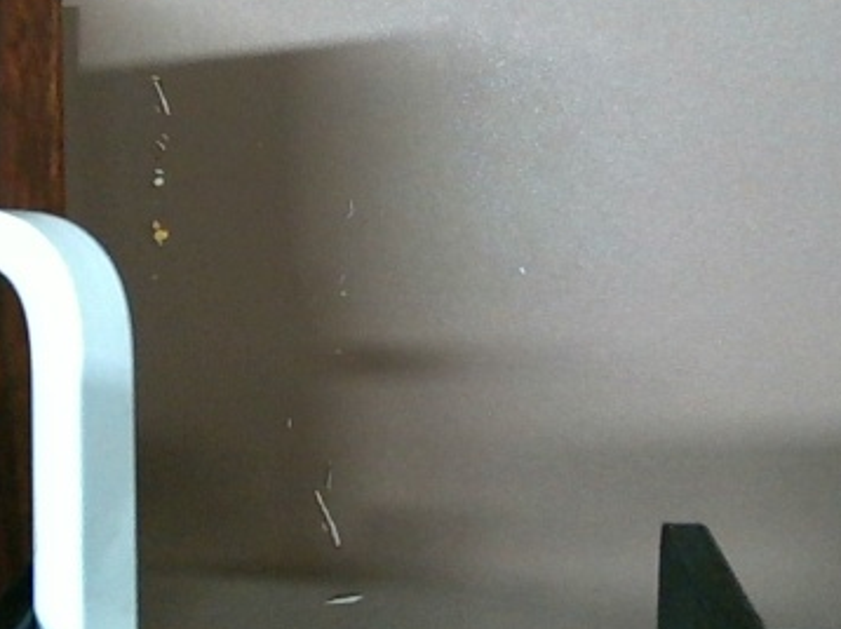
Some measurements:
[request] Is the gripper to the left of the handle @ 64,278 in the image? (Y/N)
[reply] N
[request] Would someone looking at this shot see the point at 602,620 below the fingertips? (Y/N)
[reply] Y
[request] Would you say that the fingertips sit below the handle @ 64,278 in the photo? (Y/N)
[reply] Y
